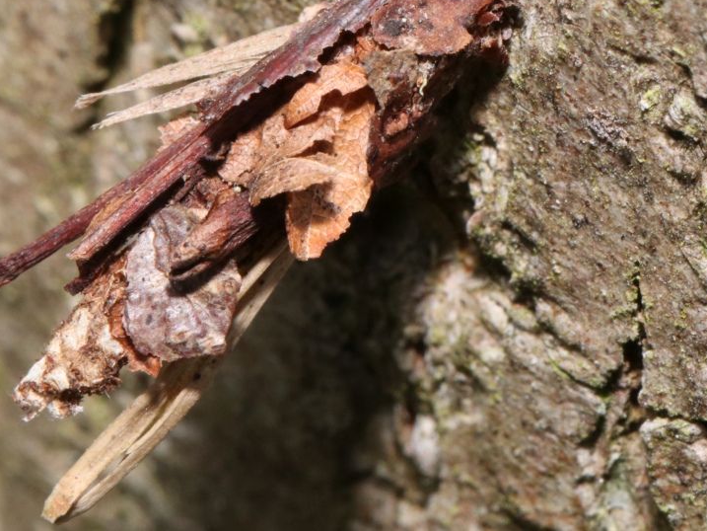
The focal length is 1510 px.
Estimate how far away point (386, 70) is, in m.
0.041
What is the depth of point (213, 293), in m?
0.042
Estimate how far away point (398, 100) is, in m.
0.041
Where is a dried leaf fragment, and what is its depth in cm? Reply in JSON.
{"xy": [170, 306], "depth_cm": 4.1}
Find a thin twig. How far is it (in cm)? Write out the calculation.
Position in the image: (159, 404)
Edges: (55, 522), (293, 257)
Span in pixels = √((293 - 55)² + (522 - 257)²) = 356 px
True span ≈ 1.0 cm
Distance = focal length × true span / span in pixels = 1510 × 1.0 / 356 = 4.2 cm
